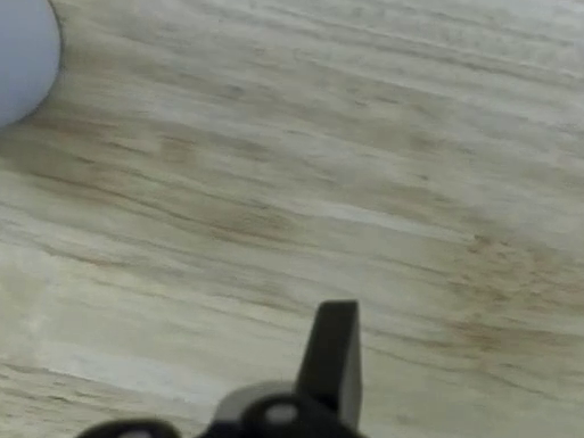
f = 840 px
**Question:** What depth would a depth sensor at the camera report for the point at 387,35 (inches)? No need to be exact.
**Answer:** Approximately 13 inches.

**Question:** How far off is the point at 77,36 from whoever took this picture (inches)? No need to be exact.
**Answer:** It's about 14 inches away.

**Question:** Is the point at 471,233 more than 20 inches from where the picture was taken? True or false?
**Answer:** False.

